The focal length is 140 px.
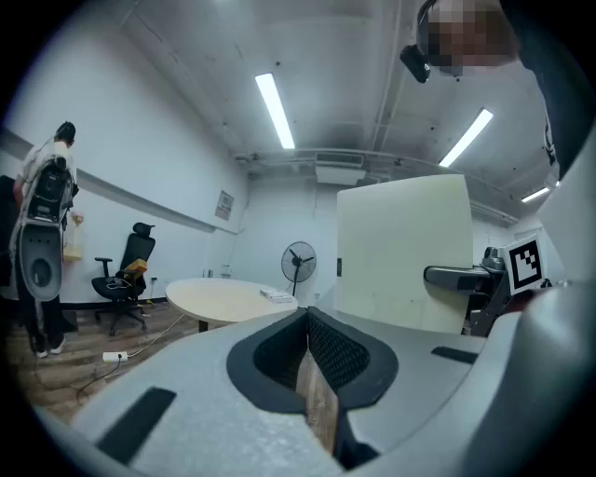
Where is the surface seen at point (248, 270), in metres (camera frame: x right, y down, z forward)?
(-1.221, 0.744, 3.097)

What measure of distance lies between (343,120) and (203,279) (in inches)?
115.09

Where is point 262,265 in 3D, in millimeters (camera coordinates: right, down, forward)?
(-876, 599, 3075)

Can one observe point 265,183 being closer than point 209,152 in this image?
No

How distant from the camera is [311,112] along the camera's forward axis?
1.804 metres

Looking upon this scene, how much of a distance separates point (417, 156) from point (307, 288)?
365.3cm

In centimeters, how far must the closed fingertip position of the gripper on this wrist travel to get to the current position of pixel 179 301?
89.1

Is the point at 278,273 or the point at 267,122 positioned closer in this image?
the point at 267,122

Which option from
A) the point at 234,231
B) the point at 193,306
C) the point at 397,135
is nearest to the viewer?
the point at 193,306

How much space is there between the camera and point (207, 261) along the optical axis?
2.550 m

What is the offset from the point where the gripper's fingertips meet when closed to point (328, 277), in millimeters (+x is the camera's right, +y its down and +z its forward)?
(551, 747, 2713)

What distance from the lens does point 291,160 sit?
9.107 ft

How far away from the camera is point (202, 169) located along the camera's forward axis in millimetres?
2040

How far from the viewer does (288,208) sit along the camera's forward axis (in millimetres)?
3241

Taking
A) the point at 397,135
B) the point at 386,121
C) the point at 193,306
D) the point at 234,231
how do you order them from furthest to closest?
1. the point at 234,231
2. the point at 397,135
3. the point at 386,121
4. the point at 193,306

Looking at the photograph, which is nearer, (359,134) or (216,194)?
(359,134)

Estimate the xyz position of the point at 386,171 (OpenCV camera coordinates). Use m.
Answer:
(1.713, -1.348, 2.449)

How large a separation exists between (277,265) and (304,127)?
277.9 cm

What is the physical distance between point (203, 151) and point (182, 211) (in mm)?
1126

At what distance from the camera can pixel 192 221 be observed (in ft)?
7.036

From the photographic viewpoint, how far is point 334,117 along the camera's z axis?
1.844 m

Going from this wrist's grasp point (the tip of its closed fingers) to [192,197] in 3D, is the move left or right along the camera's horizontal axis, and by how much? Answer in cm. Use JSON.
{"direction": "left", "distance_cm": 181.8}

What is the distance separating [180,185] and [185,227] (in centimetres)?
71.6

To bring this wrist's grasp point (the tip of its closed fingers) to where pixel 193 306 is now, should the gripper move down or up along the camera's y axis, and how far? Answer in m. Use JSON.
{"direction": "down", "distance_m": 0.313}

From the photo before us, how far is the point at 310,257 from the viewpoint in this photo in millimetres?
2777

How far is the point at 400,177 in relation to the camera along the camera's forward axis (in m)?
2.511

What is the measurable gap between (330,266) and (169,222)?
299.5 cm
